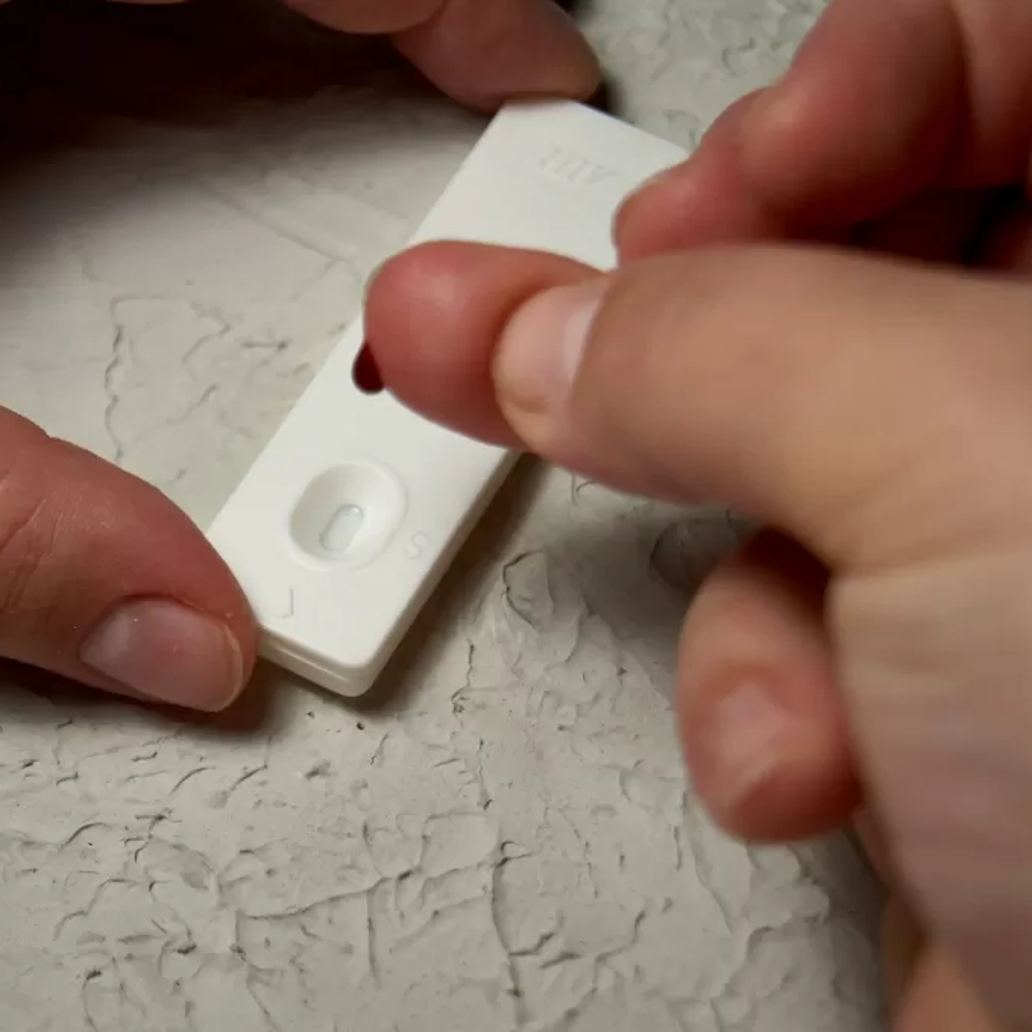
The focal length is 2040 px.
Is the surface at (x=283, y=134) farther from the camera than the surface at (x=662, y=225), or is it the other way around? The surface at (x=283, y=134)
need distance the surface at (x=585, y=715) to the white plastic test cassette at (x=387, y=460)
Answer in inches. 1.2 inches
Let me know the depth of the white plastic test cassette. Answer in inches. 7.9 inches
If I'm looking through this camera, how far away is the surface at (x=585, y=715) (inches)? 7.7 inches
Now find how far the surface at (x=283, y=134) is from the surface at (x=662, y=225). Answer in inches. 2.1 inches
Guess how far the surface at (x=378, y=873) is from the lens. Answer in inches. 7.5 inches
